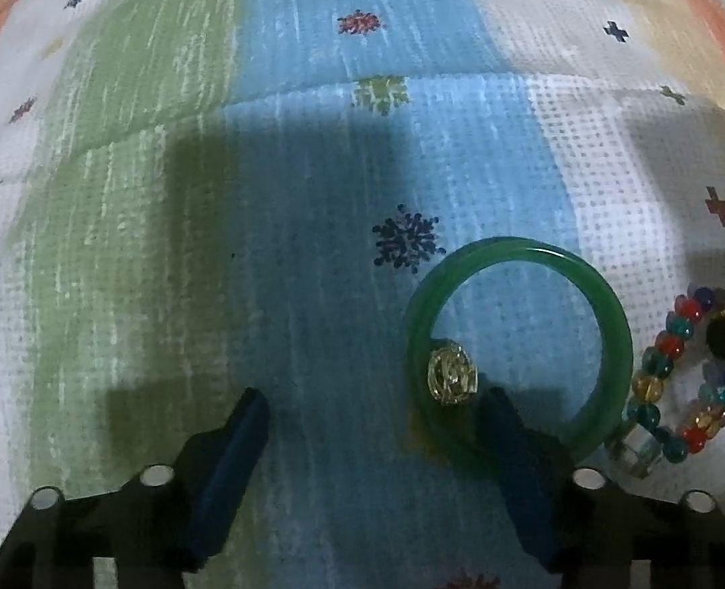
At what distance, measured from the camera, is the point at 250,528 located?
103 millimetres

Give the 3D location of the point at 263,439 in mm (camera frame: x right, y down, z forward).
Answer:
(-27, 39, 105)

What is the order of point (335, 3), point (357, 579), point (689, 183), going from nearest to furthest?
point (357, 579) < point (689, 183) < point (335, 3)

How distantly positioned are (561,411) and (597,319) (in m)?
0.033

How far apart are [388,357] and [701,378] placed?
0.119 meters

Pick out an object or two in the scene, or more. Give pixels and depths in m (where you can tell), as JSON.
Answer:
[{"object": "gold ring", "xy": [452, 376]}, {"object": "striped patterned cloth", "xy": [298, 54], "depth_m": 0.154}, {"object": "multicolour bead bracelet", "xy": [681, 383]}, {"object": "green bangle", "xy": [520, 347]}]

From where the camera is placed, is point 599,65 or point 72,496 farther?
point 599,65

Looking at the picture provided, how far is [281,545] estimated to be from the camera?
0.102 m

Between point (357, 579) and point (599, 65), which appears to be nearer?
point (357, 579)

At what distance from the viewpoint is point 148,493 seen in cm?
6.6

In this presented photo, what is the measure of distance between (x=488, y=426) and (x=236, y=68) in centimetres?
16.6

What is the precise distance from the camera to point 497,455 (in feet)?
0.301

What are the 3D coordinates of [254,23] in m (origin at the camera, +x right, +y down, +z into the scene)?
(-0.052, -0.129, 0.162)

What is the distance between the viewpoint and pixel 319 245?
129mm

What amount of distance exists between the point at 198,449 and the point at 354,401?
0.157ft

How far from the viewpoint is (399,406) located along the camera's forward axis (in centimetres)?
11.5

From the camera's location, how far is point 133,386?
11.4 cm

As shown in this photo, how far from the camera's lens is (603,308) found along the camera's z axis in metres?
0.120
